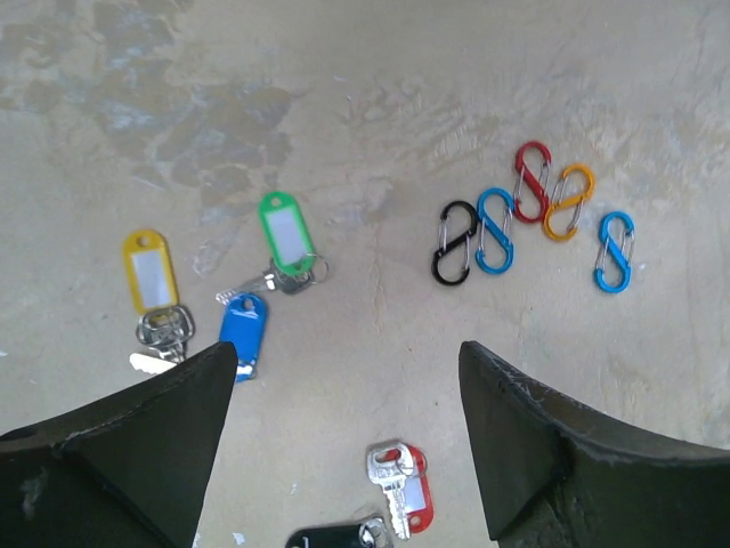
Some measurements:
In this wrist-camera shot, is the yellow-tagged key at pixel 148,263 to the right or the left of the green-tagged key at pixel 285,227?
left
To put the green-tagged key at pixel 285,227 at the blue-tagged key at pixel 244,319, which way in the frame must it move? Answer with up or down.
down
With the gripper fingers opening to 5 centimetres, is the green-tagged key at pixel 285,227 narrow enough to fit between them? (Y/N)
Y
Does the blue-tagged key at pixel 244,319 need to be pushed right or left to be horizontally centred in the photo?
right
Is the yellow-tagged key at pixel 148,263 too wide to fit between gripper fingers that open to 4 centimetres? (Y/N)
N
